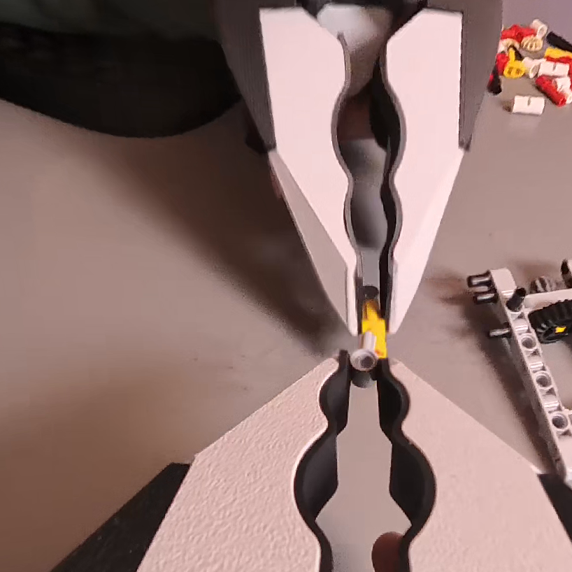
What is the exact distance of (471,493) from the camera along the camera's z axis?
81 mm

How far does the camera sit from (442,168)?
0.636ft

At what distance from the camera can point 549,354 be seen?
20.6 centimetres

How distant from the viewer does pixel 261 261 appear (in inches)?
9.97

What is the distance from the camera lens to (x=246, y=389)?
0.681ft

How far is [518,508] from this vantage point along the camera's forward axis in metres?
0.08

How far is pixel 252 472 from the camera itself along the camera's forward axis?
91 mm

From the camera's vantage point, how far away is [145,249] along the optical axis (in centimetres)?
26.4

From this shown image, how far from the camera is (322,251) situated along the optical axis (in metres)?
0.19
